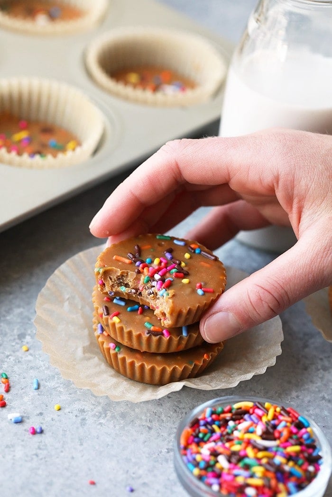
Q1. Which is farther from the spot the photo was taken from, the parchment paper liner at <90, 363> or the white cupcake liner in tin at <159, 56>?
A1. The white cupcake liner in tin is farther.

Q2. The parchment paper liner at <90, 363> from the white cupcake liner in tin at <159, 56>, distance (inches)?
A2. Somewhere around 9.5 inches.

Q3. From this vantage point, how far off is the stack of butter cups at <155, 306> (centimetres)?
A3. That's 33.6 centimetres.

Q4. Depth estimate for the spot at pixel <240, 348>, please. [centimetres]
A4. Its depth is about 35.7 centimetres.

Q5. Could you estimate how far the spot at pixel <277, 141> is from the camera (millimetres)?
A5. The depth is 346 millimetres.

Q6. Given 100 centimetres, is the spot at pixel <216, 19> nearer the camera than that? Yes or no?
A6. yes

